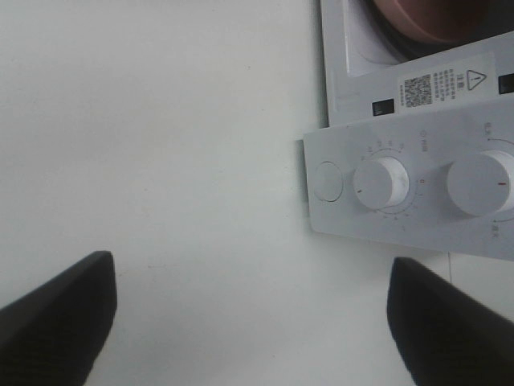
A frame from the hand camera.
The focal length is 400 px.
**Quick one: lateral offset from the jaws to the microwave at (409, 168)? Roughly is fine. Reply in plain English.**
My estimate is 11 centimeters to the right.

**Under 40 centimeters from my fingertips to the larger white power knob at (479, 182)? True or false?**
true

**I'd like the distance from the camera to the microwave. Roughly is fine. Reply in plain English.**
I'd estimate 28 centimeters.

